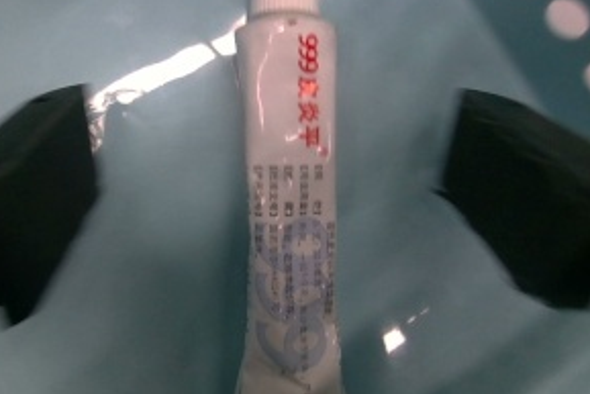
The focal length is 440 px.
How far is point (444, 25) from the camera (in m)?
0.11
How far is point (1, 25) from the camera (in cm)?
10.6
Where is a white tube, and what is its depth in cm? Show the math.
Position in the image: (290, 368)
Edges: (248, 166), (333, 166)
Apparent size = 333 - 248 = 85 px
Real size: about 1.7 cm
Depth = focal length * real size / apparent size = 440 * 1.7 / 85 = 8.8 cm
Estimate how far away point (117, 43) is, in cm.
10.7
